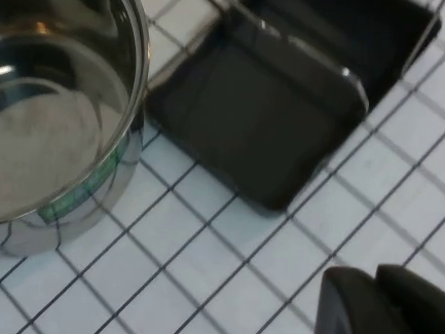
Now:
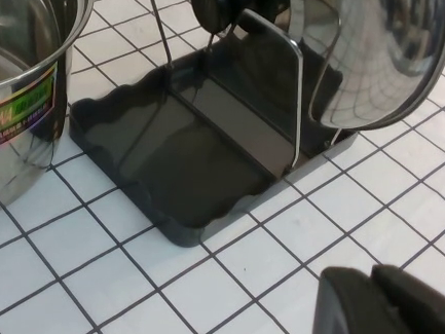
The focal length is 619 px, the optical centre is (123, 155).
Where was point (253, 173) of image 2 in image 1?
[319, 121]
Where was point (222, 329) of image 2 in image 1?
[305, 289]
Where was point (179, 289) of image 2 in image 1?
[264, 257]
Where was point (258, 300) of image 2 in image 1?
[335, 254]
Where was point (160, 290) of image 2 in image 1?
[248, 261]
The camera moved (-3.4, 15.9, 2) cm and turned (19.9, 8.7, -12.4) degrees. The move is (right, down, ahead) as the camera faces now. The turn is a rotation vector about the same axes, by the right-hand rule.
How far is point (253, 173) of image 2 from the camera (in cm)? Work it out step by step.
Match in image 1: (319, 121)
Lens distortion: small
Without the rotation = (319, 121) rotated by (-19.9, -8.7, 12.4) degrees = (206, 372)
Shift in y = 372 - 173 = 199 px
Pixels from centre = 372 - 155 = 217 px
Depth = (focal length * move down - pixels from centre * move ahead) / shift = (619 * 15.9 - 217 * 2) / 199 = (9842.1 - 434) / 199 = 9408.1 / 199 = 47.3 cm
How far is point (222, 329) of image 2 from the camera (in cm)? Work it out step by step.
Match in image 1: (305, 289)
Lens distortion: small
Without the rotation = (305, 289) rotated by (-19.9, -8.7, 12.4) degrees = (165, 566)
Shift in y = 566 - 329 = 237 px
Pixels from centre = 566 - 155 = 411 px
Depth = (focal length * move down - pixels from centre * move ahead) / shift = (619 * 15.9 - 411 * 2) / 237 = (9842.1 - 822) / 237 = 9020.1 / 237 = 38.1 cm
